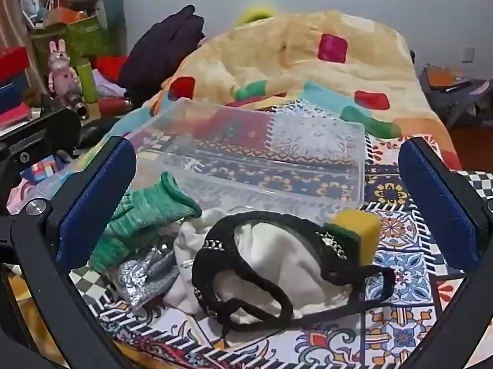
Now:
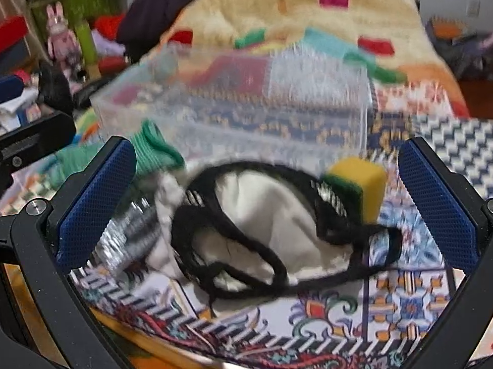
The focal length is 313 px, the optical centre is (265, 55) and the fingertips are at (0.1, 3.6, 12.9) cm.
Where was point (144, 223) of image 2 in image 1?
[163, 264]
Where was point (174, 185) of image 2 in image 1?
[193, 232]
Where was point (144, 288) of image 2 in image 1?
[161, 321]
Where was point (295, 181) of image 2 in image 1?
[301, 229]
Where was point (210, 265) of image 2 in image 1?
[227, 301]
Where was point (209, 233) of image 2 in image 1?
[227, 274]
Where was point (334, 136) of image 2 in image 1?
[333, 189]
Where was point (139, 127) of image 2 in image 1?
[156, 177]
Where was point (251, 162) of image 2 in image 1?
[261, 213]
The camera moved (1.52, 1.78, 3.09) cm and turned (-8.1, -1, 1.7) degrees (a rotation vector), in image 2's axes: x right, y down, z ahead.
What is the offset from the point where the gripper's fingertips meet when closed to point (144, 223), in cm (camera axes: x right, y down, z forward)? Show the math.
Same point in image 1: (163, 264)
Lens distortion: significant, but it mostly cancels in the depth
Without the rotation = (163, 264) rotated by (8.1, 1, -1.7) degrees = (182, 207)
Parallax in x = 182 − 144 = 38 px
Pixels from centre = 182 − 265 = -83 px
Depth = (focal length × move right − pixels from centre × move ahead) / parallax = (313 × 1.52 − (-83) × 3.09) / 38 = (475.76 − (-256.47)) / 38 = 732.23 / 38 = 19.3 cm
Right of the camera ≈ -8.9 cm
Down from the camera ≈ 12.3 cm
Offset = (right, down, depth) − fingertips = (-8.9, 12.3, 19.3) − (0.1, 3.6, 12.9) = (-9.0, 8.7, 6.4) cm
Between the fingers? no
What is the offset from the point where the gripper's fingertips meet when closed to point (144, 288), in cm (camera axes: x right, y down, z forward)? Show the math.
Same point in image 1: (161, 321)
Lens distortion: too large to triangulate
Depth ≈ 16.8 cm
Right of the camera ≈ -8.9 cm
Down from the camera ≈ 17.0 cm
Offset = (right, down, depth) − fingertips = (-8.9, 17.0, 16.8) − (0.1, 3.6, 12.9) = (-9.0, 13.4, 3.9) cm
Between the fingers? no
